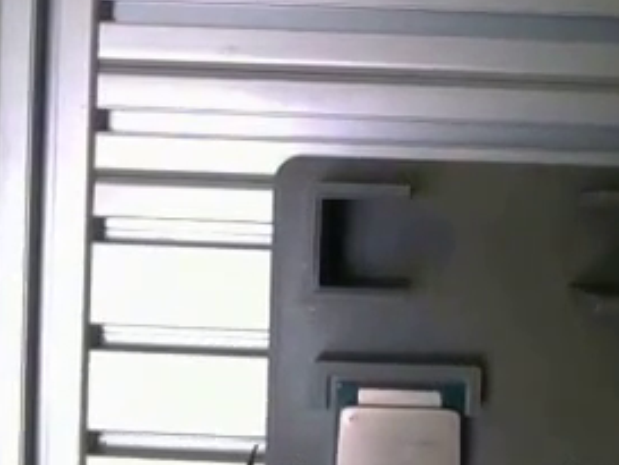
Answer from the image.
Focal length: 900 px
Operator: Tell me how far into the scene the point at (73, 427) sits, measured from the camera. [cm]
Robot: I'd say 33.7 centimeters.
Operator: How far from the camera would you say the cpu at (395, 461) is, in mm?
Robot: Approximately 307 millimeters.
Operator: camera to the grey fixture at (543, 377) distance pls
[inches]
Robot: It's roughly 12.5 inches from the lens.
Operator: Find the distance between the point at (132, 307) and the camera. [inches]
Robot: About 13.1 inches.
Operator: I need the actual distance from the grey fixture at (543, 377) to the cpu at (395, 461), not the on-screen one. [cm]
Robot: Best guess: 6.1 centimeters.
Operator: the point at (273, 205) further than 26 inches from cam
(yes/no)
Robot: No
